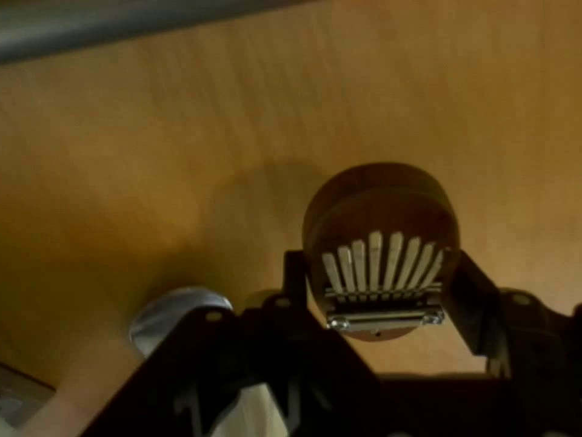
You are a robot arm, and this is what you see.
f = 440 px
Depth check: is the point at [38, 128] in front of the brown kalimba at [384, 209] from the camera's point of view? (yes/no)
no

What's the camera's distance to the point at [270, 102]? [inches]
Looks like 6.3 inches.

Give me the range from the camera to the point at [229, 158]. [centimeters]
That's 16.8 centimeters.

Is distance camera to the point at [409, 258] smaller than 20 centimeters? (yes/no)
yes

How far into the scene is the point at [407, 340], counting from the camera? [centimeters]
Close to 23.0 centimeters.

